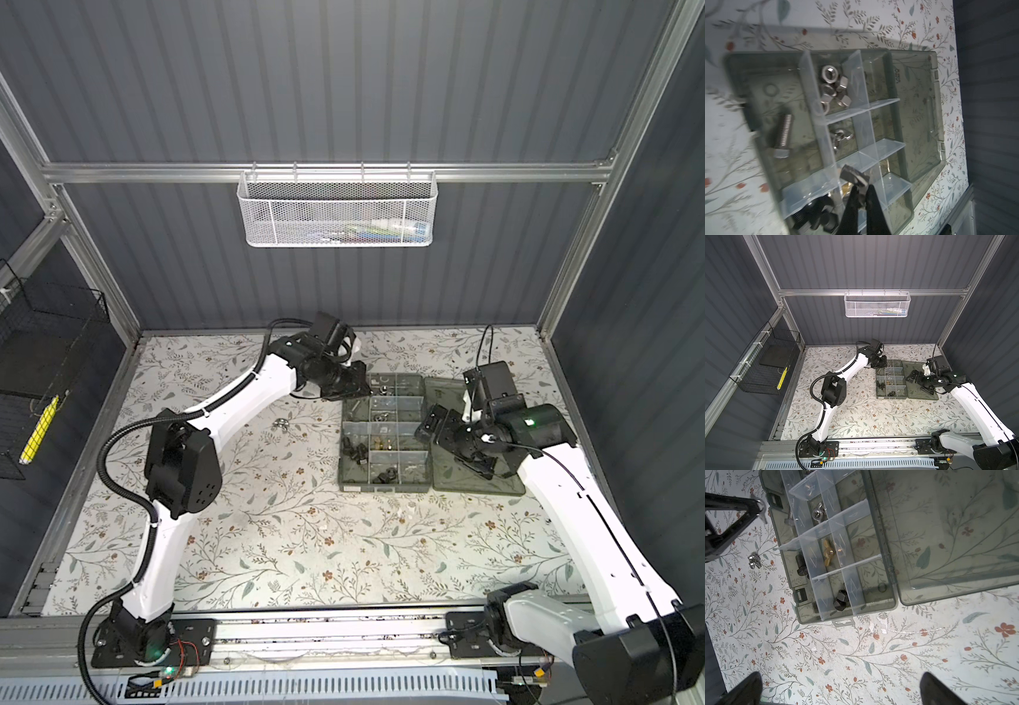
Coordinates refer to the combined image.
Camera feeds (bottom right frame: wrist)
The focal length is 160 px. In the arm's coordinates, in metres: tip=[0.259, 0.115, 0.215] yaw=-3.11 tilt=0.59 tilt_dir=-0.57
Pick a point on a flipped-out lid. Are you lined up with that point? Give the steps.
Flipped-out lid: at (967, 513)
Going straight down, the gripper lands at: (898, 605)
Offset right in the picture: about 0.082 m
Offset up in the picture: about 0.127 m
Picture right, in the arm's axes = (cos(yaw), sin(yaw)) = (cos(-3.11), sin(-3.11)) = (-1.000, -0.032)
Picture up, in the arm's axes = (-sin(yaw), cos(yaw)) = (0.032, -1.000)
Move = offset right * picture right + offset up * picture up = 0.082 * (-1.000, -0.032) + 0.127 * (0.032, -1.000) = (-0.078, -0.130) m
Target = tip + move = (0.259, 0.115) + (-0.078, -0.130) = (0.181, -0.015) m
Length of the move = sqrt((-0.078)^2 + (-0.130)^2) = 0.152 m
Lined up (within 0.02 m)? 0.152 >= 0.02, so no
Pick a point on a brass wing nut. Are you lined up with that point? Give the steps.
Brass wing nut: at (827, 552)
Going straight down, the gripper lands at: (898, 605)
Offset right in the picture: about -0.129 m
Offset up in the picture: about 0.086 m
Picture right, in the arm's axes = (cos(yaw), sin(yaw)) = (cos(-3.11), sin(-3.11)) = (-1.000, -0.032)
Picture up, in the arm's axes = (-sin(yaw), cos(yaw)) = (0.032, -1.000)
Move = offset right * picture right + offset up * picture up = -0.129 * (-1.000, -0.032) + 0.086 * (0.032, -1.000) = (0.132, -0.082) m
Target = tip + move = (0.259, 0.115) + (0.132, -0.082) = (0.391, 0.033) m
Length of the move = sqrt(0.132^2 + (-0.082)^2) = 0.155 m
Lined up (within 0.02 m)? 0.155 >= 0.02, so no
